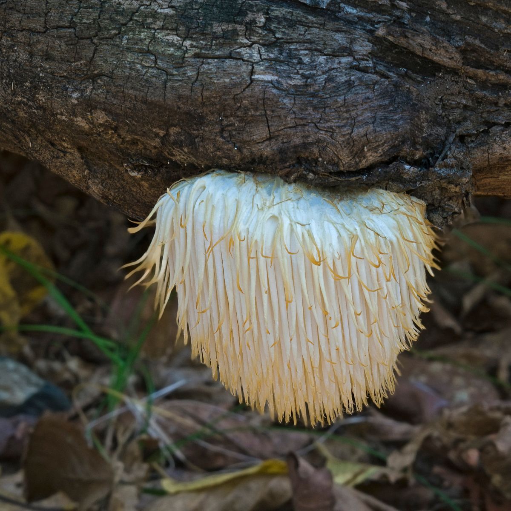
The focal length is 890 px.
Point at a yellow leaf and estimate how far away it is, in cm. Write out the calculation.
Location: (225, 477)
Edge pixels: (163, 488), (286, 465)
Size in the image = sqrt((286 - 163)**2 + (488 - 465)**2) = 125 px
Real size ~ 7.4 cm
Depth = focal length * real size / size in the image = 890 * 7.4 / 125 = 52.7 cm
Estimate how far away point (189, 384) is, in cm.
65.2
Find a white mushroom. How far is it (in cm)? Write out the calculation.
Location: (293, 287)
Edge pixels: (133, 228), (418, 332)
Size in the image = sqrt((418 - 133)**2 + (332 - 228)**2) = 303 px
Real size ~ 13.2 cm
Depth = focal length * real size / size in the image = 890 * 13.2 / 303 = 38.8 cm
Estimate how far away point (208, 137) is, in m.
0.384
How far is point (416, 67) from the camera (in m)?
0.381
